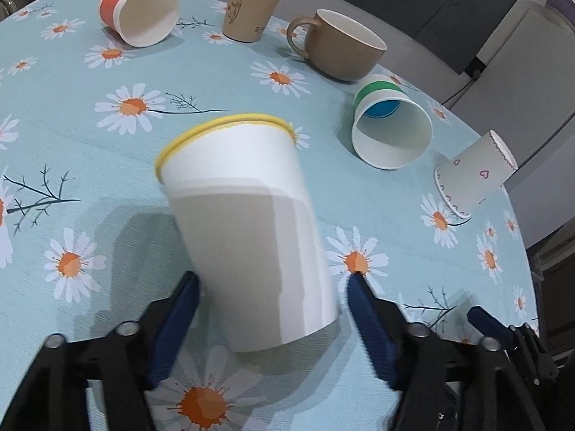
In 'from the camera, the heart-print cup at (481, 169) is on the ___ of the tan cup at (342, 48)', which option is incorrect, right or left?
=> Left
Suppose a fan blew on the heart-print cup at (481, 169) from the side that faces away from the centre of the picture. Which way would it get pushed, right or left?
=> Left
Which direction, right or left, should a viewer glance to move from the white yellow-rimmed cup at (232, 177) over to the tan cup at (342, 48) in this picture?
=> Right
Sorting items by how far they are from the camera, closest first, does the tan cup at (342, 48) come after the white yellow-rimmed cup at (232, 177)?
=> Yes
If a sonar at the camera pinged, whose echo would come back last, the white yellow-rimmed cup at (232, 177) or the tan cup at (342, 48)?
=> The tan cup
